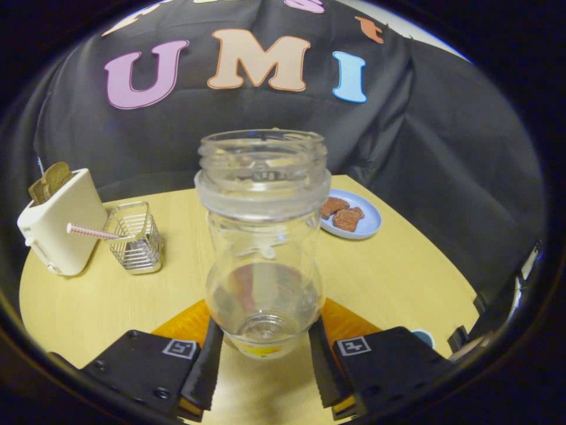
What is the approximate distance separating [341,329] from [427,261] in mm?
443

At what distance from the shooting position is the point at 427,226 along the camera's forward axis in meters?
0.833

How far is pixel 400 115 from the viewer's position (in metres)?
0.778

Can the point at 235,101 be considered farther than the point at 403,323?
Yes

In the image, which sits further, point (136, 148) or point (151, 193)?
point (151, 193)

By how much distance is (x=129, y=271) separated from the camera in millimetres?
228

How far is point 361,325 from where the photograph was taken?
8.6cm

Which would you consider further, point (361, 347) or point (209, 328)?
point (209, 328)

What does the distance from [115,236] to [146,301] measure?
0.124 m

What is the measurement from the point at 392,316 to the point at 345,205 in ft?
1.099

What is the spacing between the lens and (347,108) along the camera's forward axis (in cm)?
67.2

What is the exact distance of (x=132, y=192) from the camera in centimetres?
53.2

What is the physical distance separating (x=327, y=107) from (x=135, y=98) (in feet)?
2.263

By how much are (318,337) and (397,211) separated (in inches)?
44.28

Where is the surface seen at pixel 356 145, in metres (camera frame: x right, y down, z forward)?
(0.340, -0.352, 0.795)

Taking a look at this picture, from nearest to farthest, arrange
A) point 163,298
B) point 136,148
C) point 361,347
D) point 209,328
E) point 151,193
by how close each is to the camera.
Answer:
point 361,347 → point 209,328 → point 163,298 → point 136,148 → point 151,193

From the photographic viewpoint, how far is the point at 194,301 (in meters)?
0.235

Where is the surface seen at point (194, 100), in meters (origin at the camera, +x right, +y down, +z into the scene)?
(-0.264, -0.408, 0.458)

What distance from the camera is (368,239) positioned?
1.391 ft

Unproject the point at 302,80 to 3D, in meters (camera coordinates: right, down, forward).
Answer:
(0.082, -0.550, 0.542)

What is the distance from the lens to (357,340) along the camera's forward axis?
0.067 meters

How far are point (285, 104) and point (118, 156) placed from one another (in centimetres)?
61.3

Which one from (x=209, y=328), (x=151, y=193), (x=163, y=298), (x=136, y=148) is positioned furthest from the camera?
(x=151, y=193)
